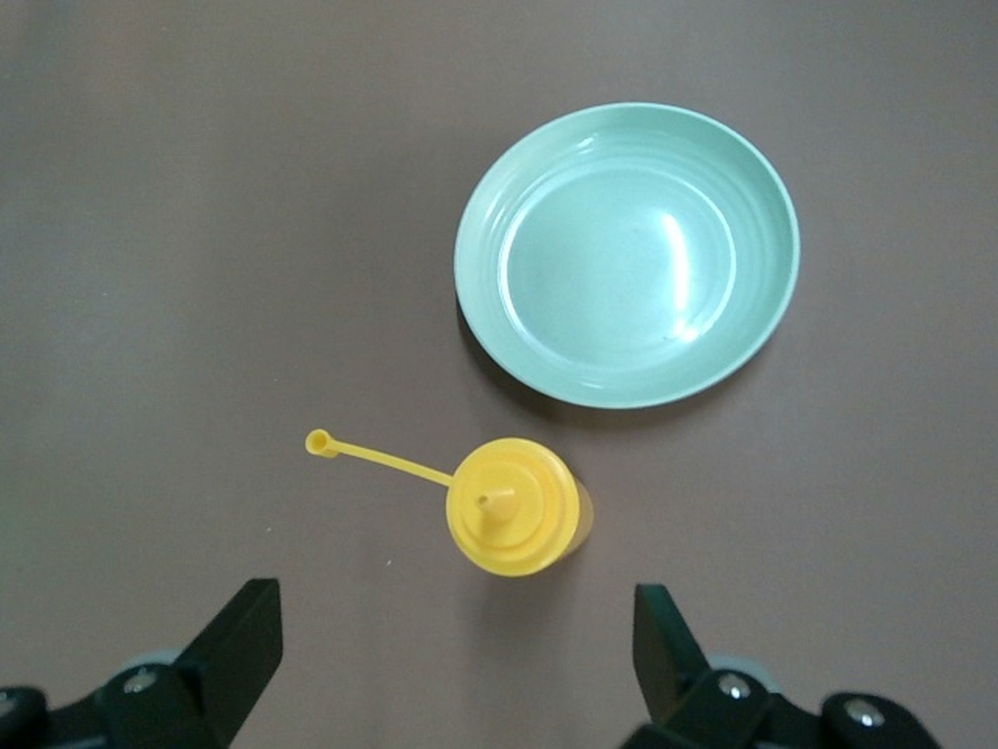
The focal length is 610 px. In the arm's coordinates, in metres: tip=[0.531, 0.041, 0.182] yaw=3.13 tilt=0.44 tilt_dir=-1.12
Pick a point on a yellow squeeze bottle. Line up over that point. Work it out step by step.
Yellow squeeze bottle: at (512, 506)
Where the gripper would land: (549, 569)
Gap right in the picture ≈ 0.009 m (measured in the arm's xy plane; from this camera angle, the point appears left of the landing spot)
Gap up in the picture ≈ 0.026 m
Picture right, in the arm's axes = (cos(yaw), sin(yaw)) = (cos(3.13), sin(3.13)) = (-1.000, 0.012)
Picture up, in the arm's axes = (-sin(yaw), cos(yaw)) = (-0.012, -1.000)
Move = gap right * picture right + gap up * picture up = 0.009 * (-1.000, 0.012) + 0.026 * (-0.012, -1.000) = (-0.009, -0.026) m
Goal = tip + move = (0.531, 0.041) + (-0.009, -0.026) = (0.522, 0.015) m
Length of the move = sqrt((-0.009)^2 + (-0.026)^2) = 0.028 m
Lined up already (within 0.02 m)? 0.028 >= 0.02, so no
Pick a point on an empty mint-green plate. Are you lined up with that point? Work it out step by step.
Empty mint-green plate: at (629, 252)
Where the gripper would land: (549, 569)
Gap right in the picture ≈ 0.057 m
Gap up in the picture ≈ 0.188 m
Picture right, in the arm's axes = (cos(yaw), sin(yaw)) = (cos(3.13), sin(3.13)) = (-1.000, 0.012)
Picture up, in the arm's axes = (-sin(yaw), cos(yaw)) = (-0.012, -1.000)
Move = gap right * picture right + gap up * picture up = 0.057 * (-1.000, 0.012) + 0.188 * (-0.012, -1.000) = (-0.059, -0.187) m
Goal = tip + move = (0.531, 0.041) + (-0.059, -0.187) = (0.472, -0.146) m
Length of the move = sqrt((-0.059)^2 + (-0.187)^2) = 0.196 m
Lined up (within 0.02 m)? 0.196 >= 0.02, so no
